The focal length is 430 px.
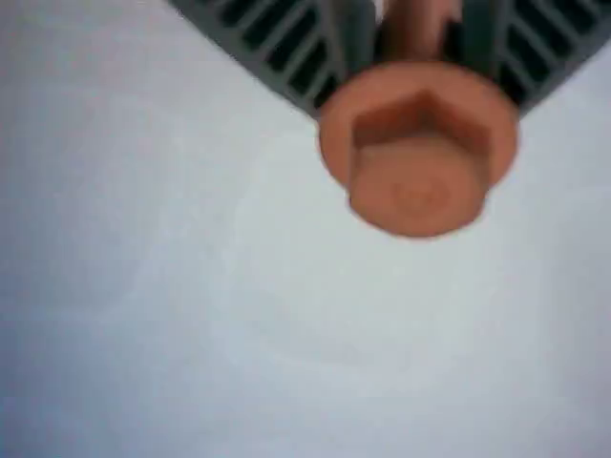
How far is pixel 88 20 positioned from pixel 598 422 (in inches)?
13.64

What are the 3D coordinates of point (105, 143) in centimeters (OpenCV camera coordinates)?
(-8.6, -3.6, 19.8)

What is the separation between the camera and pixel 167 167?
0.665 ft

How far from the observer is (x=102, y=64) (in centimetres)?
18.6

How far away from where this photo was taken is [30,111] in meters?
0.192

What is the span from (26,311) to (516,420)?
0.284 m

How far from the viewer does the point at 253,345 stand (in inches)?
9.44

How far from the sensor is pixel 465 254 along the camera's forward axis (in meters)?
0.218

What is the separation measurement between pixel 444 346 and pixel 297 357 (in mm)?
81

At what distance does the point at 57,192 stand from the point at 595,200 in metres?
0.256

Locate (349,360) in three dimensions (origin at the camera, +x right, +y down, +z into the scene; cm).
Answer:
(3.1, 7.6, 24.3)

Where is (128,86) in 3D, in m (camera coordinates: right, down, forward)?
(-0.072, -0.059, 0.189)

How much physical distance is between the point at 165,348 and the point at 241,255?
0.072 m

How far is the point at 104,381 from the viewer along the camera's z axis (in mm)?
248

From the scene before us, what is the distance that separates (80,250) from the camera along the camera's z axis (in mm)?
218

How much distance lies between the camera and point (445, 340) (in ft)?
0.781

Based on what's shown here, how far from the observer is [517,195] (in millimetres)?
206

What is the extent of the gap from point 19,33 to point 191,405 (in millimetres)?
206
